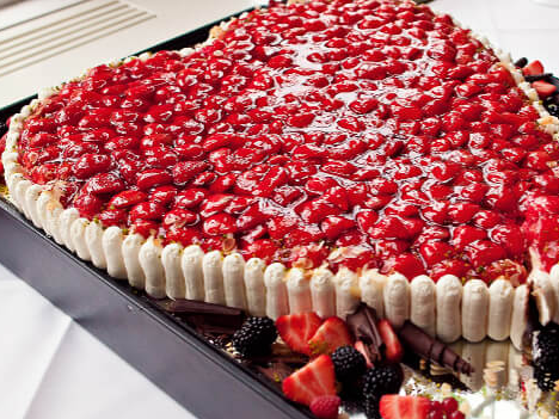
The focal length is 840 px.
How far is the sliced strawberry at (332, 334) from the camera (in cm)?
96.8
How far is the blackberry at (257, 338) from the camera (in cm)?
95.6
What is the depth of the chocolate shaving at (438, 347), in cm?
94.4
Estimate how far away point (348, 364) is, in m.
0.912
